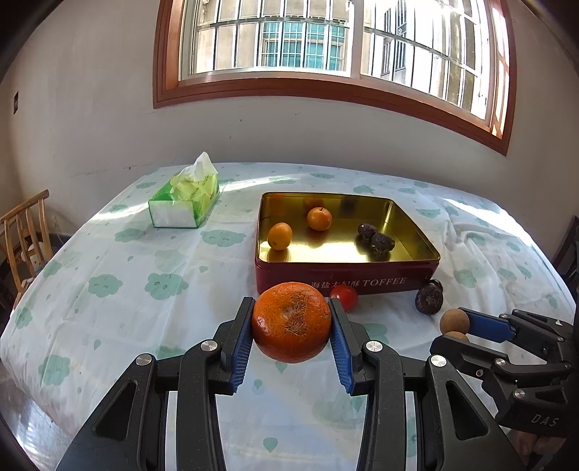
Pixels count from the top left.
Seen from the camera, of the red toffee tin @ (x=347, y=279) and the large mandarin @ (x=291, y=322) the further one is the red toffee tin.
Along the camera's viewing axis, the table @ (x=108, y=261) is 0.265 m out.
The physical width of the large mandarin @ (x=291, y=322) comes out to 0.038 m.
